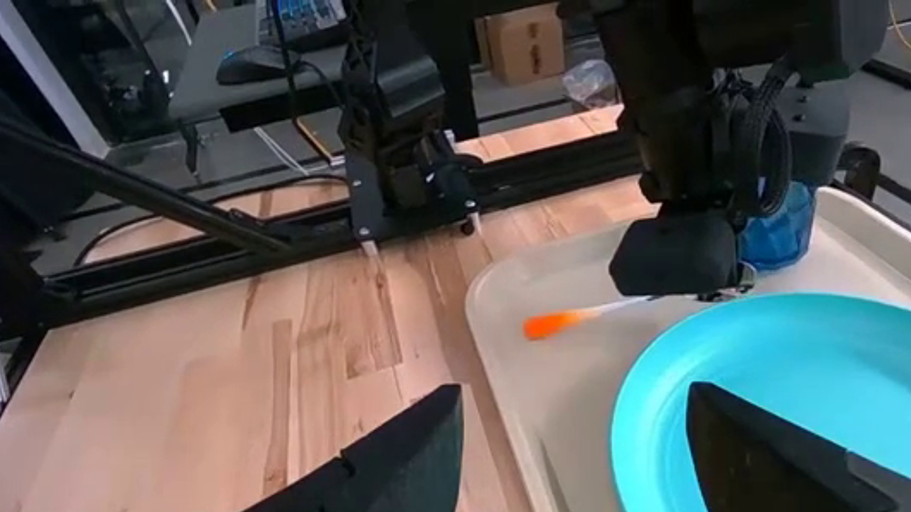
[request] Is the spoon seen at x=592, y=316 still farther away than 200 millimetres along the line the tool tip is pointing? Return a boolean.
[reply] true
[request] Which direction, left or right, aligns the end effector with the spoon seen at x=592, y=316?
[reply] That's right.
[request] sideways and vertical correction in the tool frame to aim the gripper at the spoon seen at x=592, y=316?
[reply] It's 36 millimetres right and 105 millimetres down in the gripper's frame.
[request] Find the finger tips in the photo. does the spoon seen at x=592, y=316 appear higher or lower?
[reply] The spoon seen at x=592, y=316 is higher in the photo.
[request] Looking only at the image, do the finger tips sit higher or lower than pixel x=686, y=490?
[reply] In the image, the finger tips appear higher than pixel x=686, y=490.
